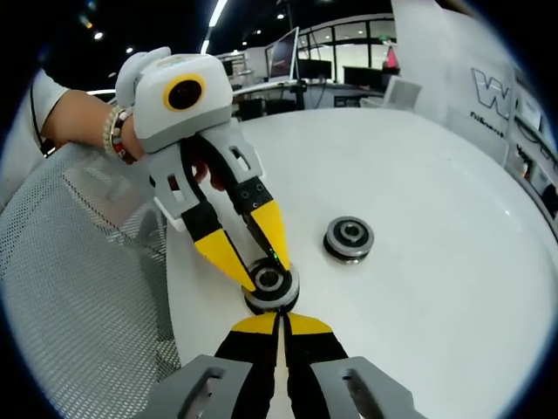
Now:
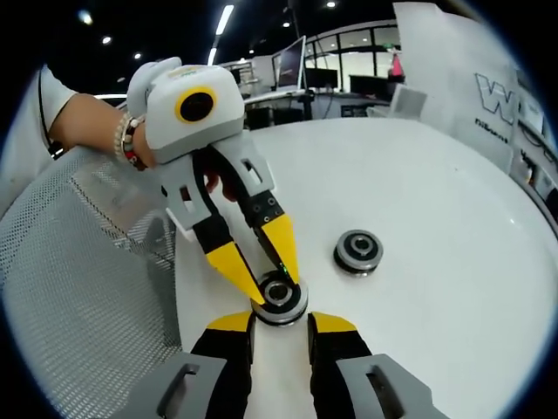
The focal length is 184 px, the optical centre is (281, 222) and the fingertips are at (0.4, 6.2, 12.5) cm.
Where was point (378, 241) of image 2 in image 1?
[369, 228]
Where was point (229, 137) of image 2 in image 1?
[217, 125]
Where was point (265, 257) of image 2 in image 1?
[255, 244]
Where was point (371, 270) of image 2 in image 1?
[362, 256]
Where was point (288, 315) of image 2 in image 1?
[280, 303]
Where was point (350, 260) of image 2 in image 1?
[340, 247]
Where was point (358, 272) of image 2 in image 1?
[349, 259]
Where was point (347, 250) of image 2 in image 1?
[337, 237]
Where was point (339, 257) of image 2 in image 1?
[329, 243]
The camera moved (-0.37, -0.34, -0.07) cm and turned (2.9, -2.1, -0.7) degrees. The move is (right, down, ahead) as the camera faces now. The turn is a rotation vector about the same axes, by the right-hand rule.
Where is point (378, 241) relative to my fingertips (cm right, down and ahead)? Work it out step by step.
Same point in image 1: (369, 228)
Lens distortion: small
With the camera's turn undone = (369, 228) rotated by (-2.9, 2.1, 0.7) degrees = (378, 239)
Parallax in y = 239 - 241 = -2 px, too small to triangulate
Depth ≈ 14.5 cm
Right of the camera ≈ 8.5 cm
Down from the camera ≈ 1.7 cm
From the fingertips = (right, down, depth) - fingertips = (8.5, 1.7, 14.5) - (0.4, 6.2, 12.5) = (8.1, -4.5, 2.0) cm
Between the fingers? no
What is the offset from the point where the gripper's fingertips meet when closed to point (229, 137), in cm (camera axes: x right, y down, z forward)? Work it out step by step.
Same point in image 1: (217, 125)
Lens distortion: too large to triangulate
Depth ≈ 13.1 cm
Right of the camera ≈ -4.1 cm
Down from the camera ≈ -6.7 cm
From the fingertips = (right, down, depth) - fingertips = (-4.1, -6.7, 13.1) - (0.4, 6.2, 12.5) = (-4.5, -12.9, 0.6) cm
Between the fingers? no
